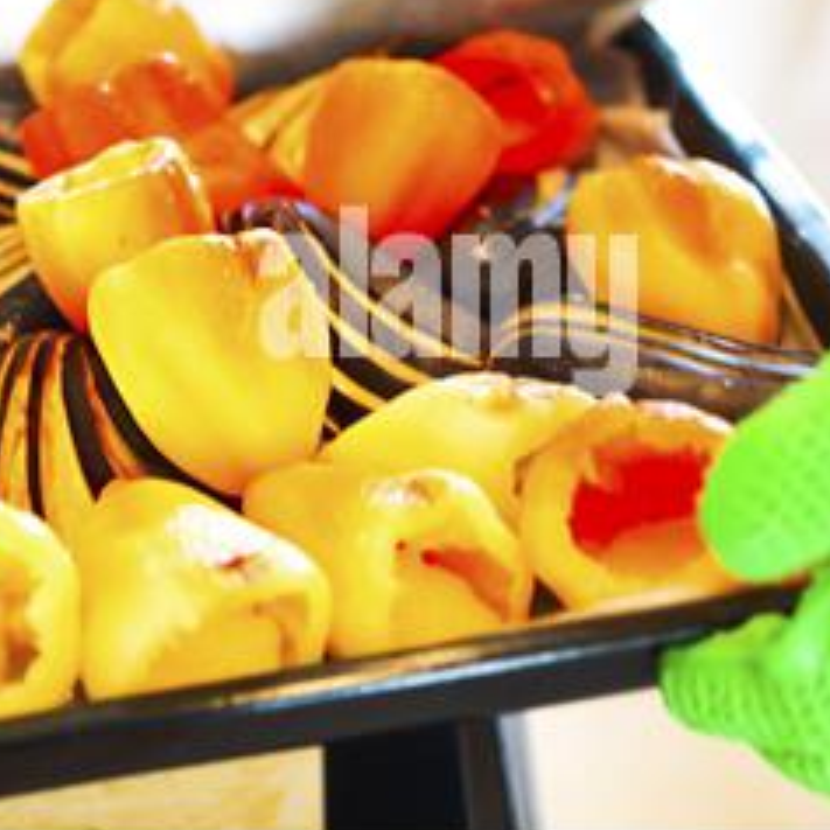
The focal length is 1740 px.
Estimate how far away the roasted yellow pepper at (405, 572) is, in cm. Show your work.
Edge pixels: (248, 516), (503, 518)
Actual size ≈ 6.0 cm
Size in pixels = √((503 - 248)² + (518 - 516)²) = 255 px
Depth = focal length × actual size / size in pixels = 1740 × 6.0 / 255 = 40.9 cm
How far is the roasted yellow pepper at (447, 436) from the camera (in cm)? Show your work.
Edge pixels: (321, 455), (595, 399)
Actual size ≈ 7.2 cm
Size in pixels = √((595 - 321)² + (455 - 399)²) = 280 px
Depth = focal length × actual size / size in pixels = 1740 × 7.2 / 280 = 44.7 cm
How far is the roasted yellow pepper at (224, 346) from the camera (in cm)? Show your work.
Edge pixels: (163, 240), (283, 465)
Actual size ≈ 6.7 cm
Size in pixels = √((283 - 163)² + (465 - 240)²) = 255 px
Depth = focal length × actual size / size in pixels = 1740 × 6.7 / 255 = 45.7 cm
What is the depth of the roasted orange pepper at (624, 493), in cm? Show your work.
Edge pixels: (517, 486), (704, 486)
Actual size ≈ 4.6 cm
Size in pixels = 704 - 517 = 187 px
Depth = focal length × actual size / size in pixels = 1740 × 4.6 / 187 = 42.8 cm
